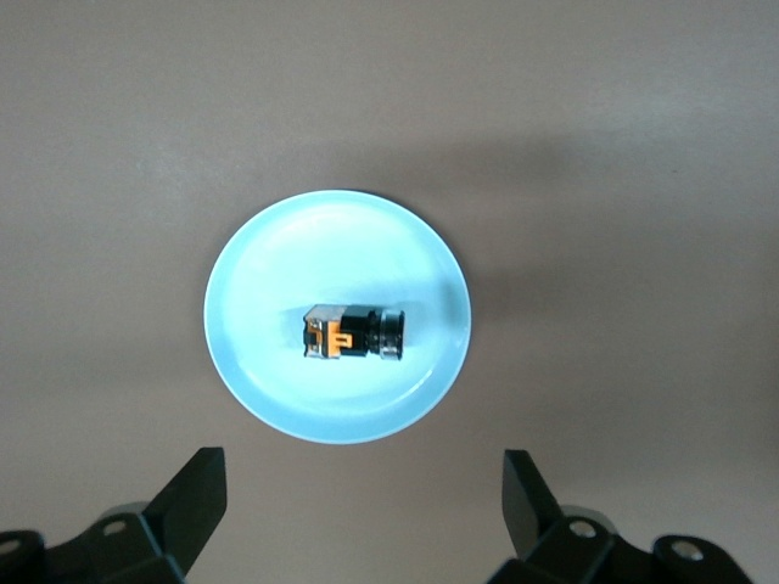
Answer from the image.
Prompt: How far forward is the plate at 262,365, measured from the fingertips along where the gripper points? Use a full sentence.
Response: Only counting the approach direction, the plate at 262,365 is forward of the fingertip plane by 7.3 in.

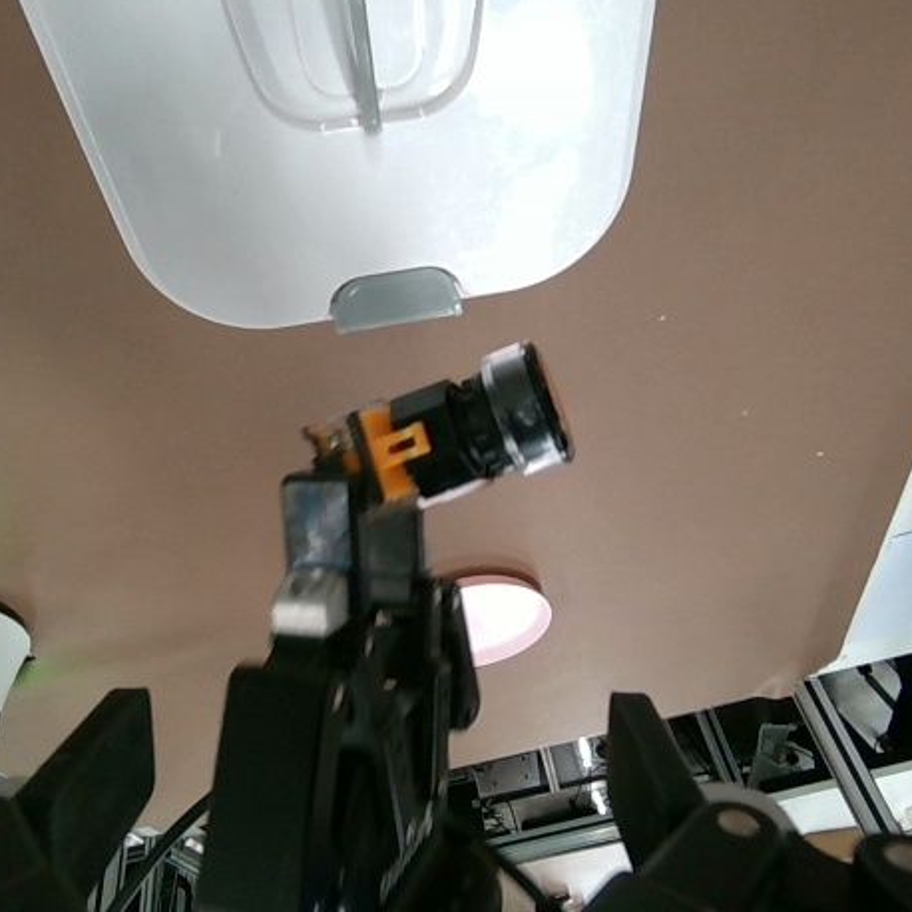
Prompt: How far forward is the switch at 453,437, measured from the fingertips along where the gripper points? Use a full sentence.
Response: Only counting the approach direction, the switch at 453,437 is forward of the fingertip plane by 3.5 in.

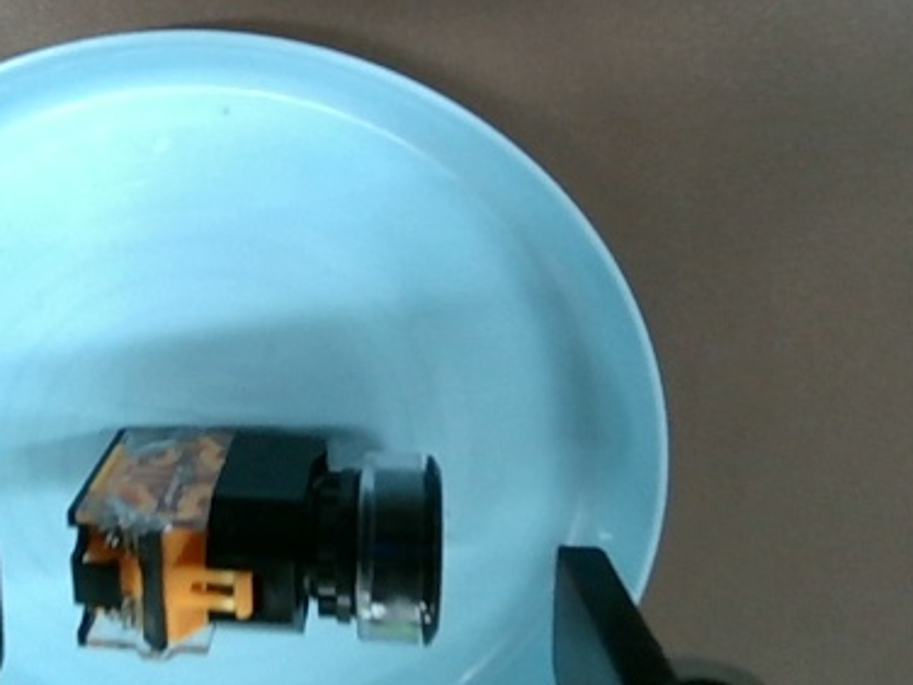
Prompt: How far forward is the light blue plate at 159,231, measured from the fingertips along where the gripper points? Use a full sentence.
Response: Only counting the approach direction, the light blue plate at 159,231 is forward of the fingertip plane by 0.9 in.

